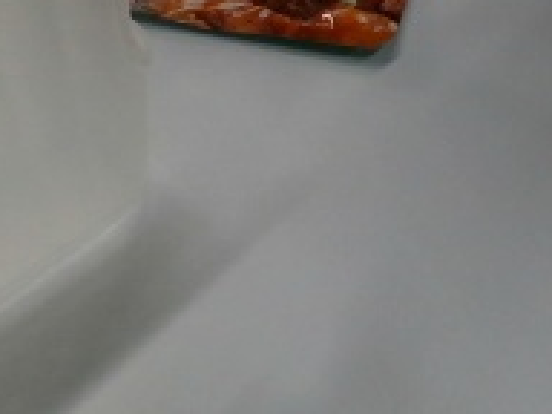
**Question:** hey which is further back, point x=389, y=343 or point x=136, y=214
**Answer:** Point x=136, y=214

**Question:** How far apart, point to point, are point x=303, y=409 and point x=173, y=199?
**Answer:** 82 millimetres

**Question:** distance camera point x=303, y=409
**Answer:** 155 millimetres

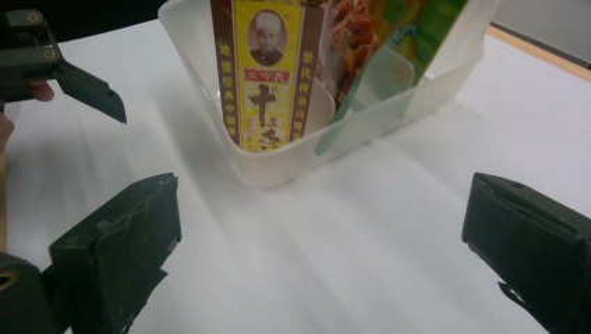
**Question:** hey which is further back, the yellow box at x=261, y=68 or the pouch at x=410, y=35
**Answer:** The pouch

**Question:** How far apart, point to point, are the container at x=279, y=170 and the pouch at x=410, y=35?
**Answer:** 135 millimetres

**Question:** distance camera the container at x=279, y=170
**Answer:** 208 millimetres

